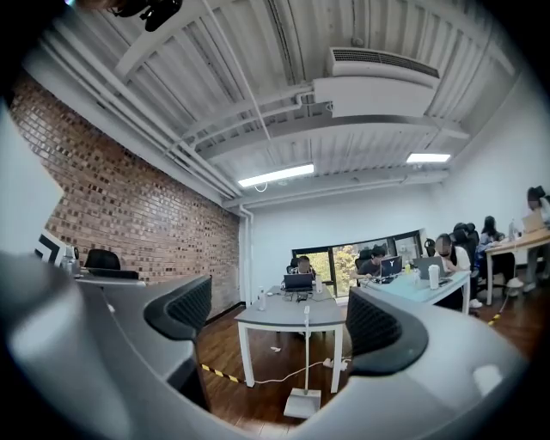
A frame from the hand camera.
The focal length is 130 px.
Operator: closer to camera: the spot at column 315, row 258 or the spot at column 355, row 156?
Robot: The spot at column 355, row 156.
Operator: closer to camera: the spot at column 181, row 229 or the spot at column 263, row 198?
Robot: The spot at column 181, row 229.
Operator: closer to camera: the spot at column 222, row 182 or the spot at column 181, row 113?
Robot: The spot at column 181, row 113.
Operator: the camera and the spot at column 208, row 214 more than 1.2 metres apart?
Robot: Yes.
